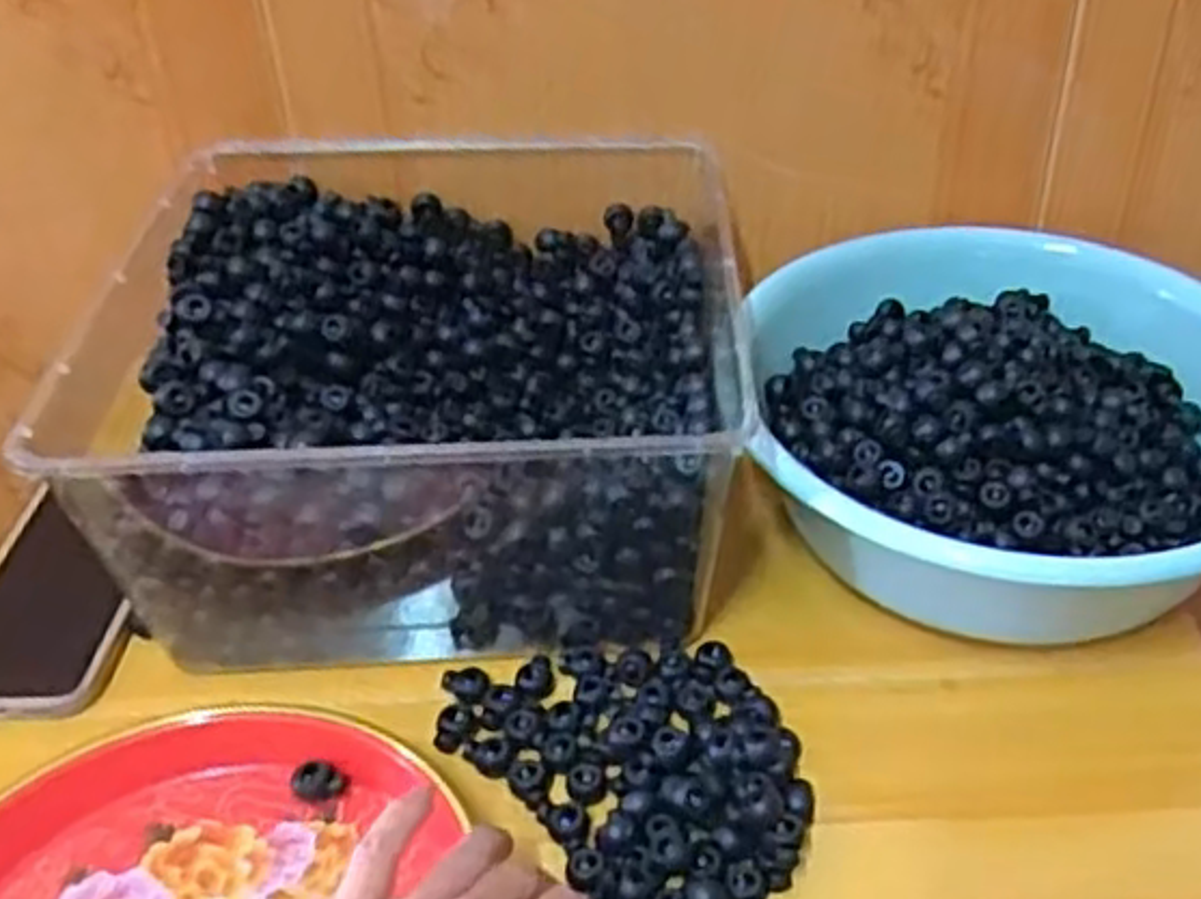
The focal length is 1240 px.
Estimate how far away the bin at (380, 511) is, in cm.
65.2
